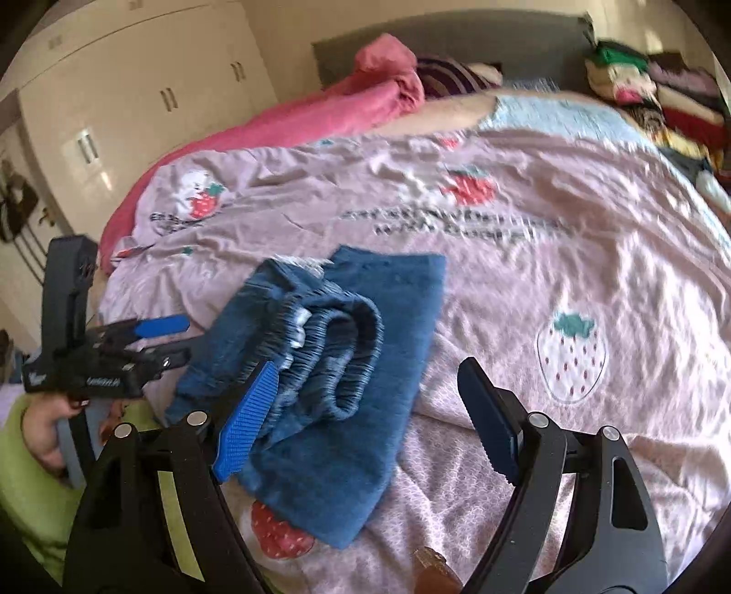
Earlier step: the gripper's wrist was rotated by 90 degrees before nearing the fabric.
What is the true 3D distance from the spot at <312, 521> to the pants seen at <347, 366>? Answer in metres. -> 0.103 meters
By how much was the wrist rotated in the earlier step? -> The wrist was rotated by 90 degrees.
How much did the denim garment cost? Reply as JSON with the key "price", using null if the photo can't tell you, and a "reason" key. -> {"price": null, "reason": "The photo doesn't show what the garment cost."}
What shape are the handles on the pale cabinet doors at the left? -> The handles are slim, straight bars.
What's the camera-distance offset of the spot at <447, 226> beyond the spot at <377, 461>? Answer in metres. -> 0.153 meters
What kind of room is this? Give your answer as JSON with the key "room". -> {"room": "bedroom"}
